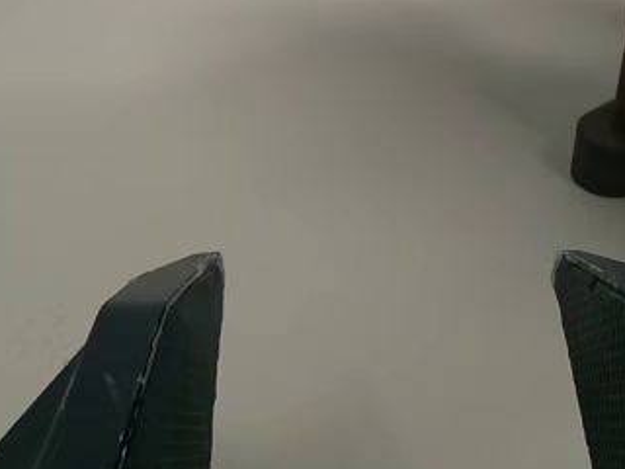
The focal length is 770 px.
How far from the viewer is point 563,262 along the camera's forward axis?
10.2cm

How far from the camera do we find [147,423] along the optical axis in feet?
0.223

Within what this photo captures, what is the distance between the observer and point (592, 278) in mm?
91

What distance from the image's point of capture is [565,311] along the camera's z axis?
102 mm
